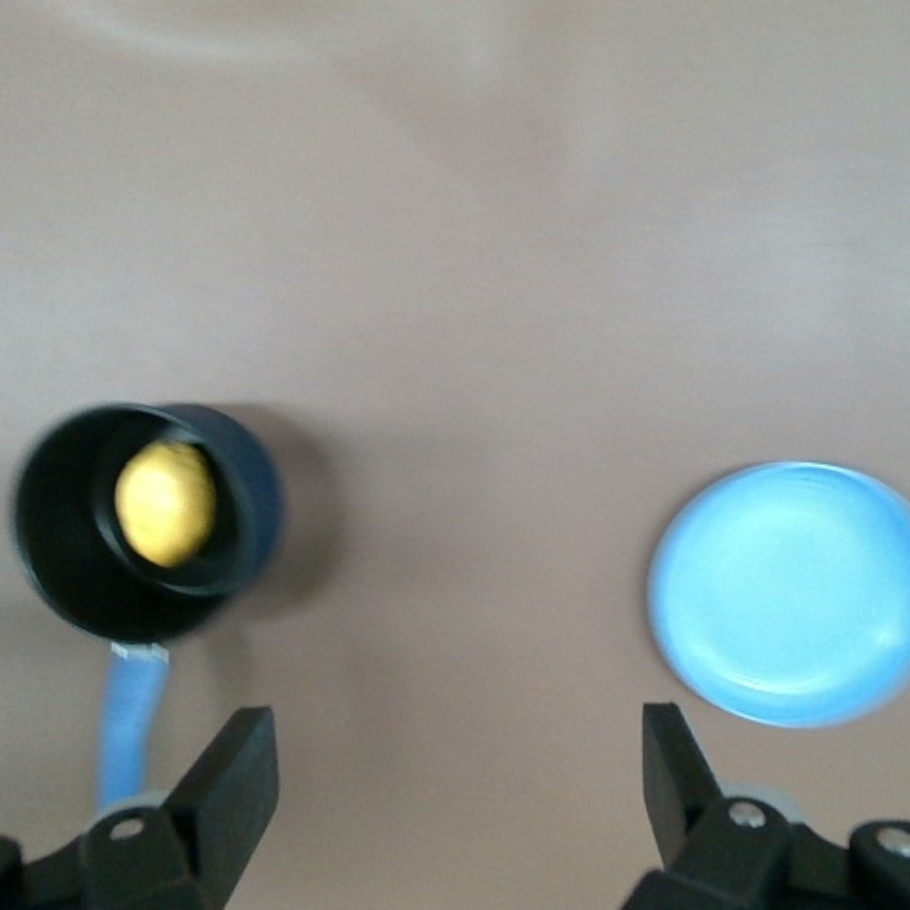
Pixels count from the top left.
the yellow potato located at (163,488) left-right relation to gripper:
left
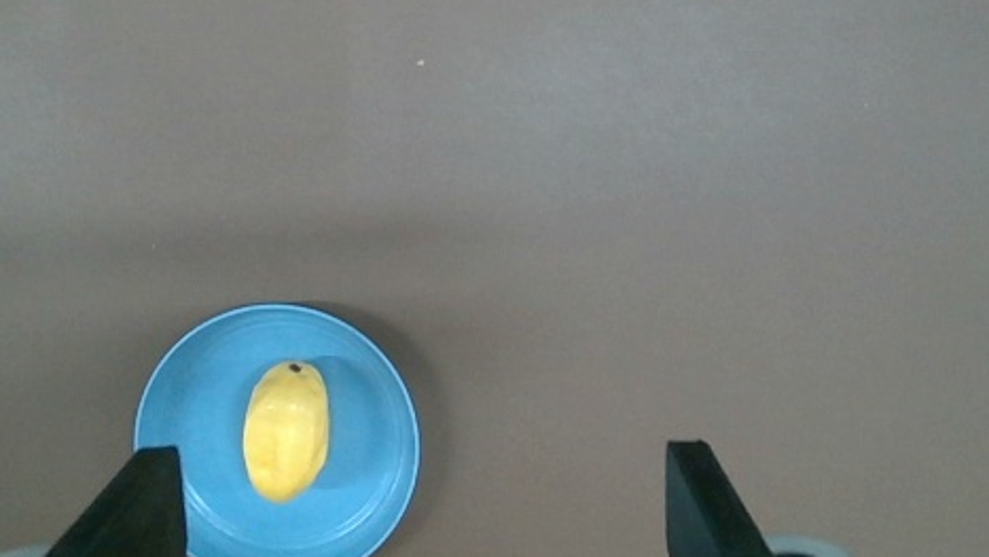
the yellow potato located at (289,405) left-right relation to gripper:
left
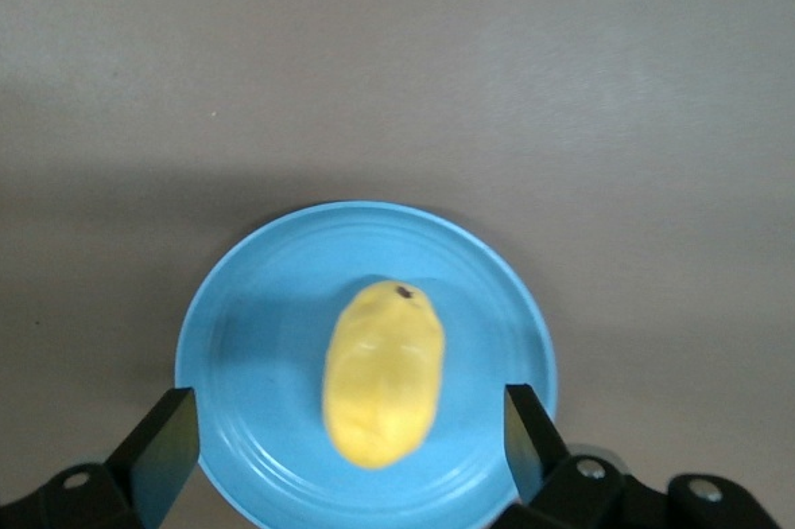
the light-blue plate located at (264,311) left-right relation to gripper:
left
